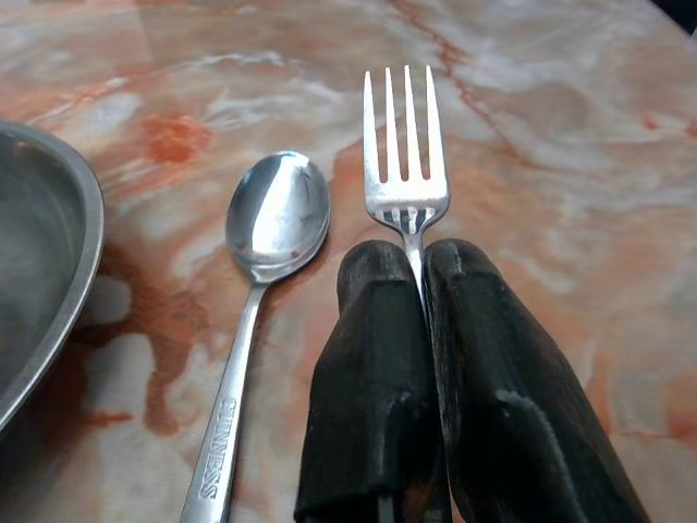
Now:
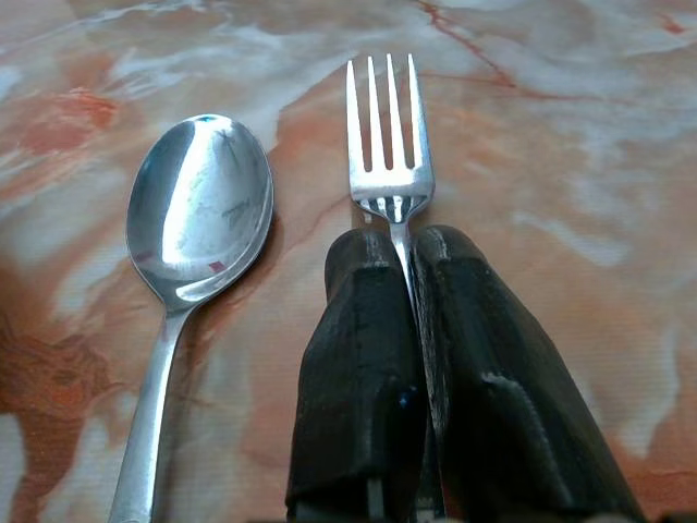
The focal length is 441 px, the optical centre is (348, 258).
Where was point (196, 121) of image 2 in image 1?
[282, 155]
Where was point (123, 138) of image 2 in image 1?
[218, 159]
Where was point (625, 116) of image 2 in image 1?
[597, 189]
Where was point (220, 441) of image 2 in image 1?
[281, 368]
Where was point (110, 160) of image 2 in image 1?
[208, 174]
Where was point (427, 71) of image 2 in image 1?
[452, 135]
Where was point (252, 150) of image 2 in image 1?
[319, 181]
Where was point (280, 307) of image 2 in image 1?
[326, 291]
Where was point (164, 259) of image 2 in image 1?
[253, 248]
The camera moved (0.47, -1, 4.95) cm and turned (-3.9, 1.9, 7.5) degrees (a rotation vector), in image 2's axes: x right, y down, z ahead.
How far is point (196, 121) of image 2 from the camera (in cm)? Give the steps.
Match in image 1: (282, 155)
Lens distortion: small
With the camera's turn undone = (282, 155) rotated by (3.9, -1.9, -7.5) degrees = (250, 133)
Parallax in x = 250 − 196 = 54 px
Pixels from centre = 250 − 348 = -98 px
Depth = (focal length × move right − pixels from centre × move ahead) ÷ parallax = (441 × 0.47 − (-98) × 4.95) ÷ 54 = (207.27 − (-485.1)) ÷ 54 = 692.37 ÷ 54 = 12.8 cm
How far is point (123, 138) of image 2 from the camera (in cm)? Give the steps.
Match in image 1: (218, 159)
Lens distortion: small
With the camera's turn undone = (218, 159) rotated by (3.9, -1.9, -7.5) degrees = (185, 145)
Parallax in x = 185 − 123 = 62 px
Pixels from centre = 185 − 348 = -163 px
Depth = (focal length × move right − pixels from centre × move ahead) ÷ parallax = (441 × 0.47 − (-163) × 4.95) ÷ 62 = (207.27 − (-806.85)) ÷ 62 = 1014.12 ÷ 62 = 16.4 cm
